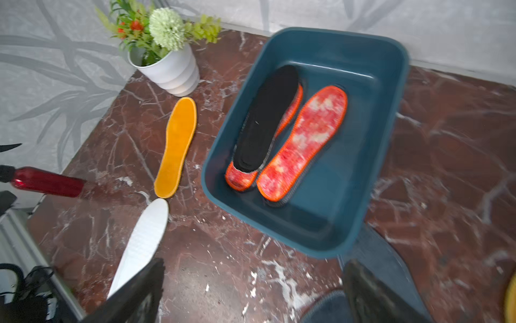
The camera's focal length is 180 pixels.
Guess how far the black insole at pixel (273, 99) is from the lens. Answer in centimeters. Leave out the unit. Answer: 36.9
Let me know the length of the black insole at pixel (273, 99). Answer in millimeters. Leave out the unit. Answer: 232
